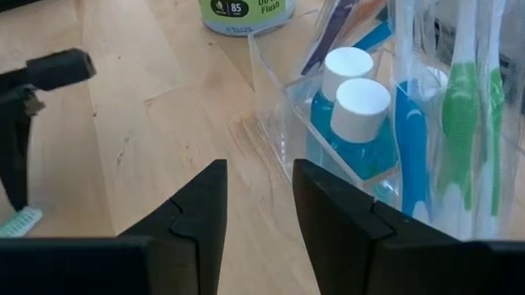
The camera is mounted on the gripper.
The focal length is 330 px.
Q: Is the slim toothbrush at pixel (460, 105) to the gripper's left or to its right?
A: Hmm, right.
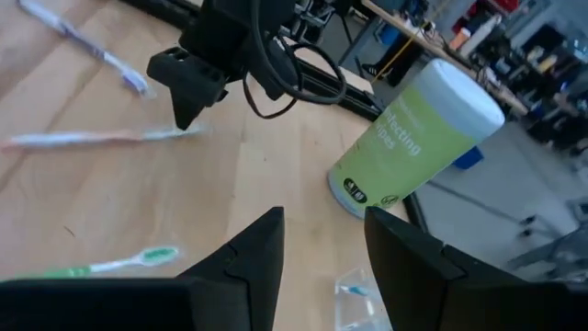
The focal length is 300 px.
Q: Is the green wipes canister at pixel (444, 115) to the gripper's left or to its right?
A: Hmm, right.
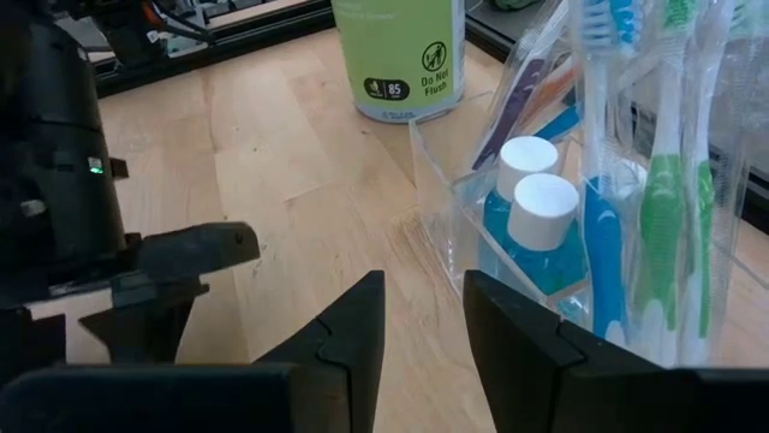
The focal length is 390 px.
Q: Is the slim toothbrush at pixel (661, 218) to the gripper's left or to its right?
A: Hmm, right.
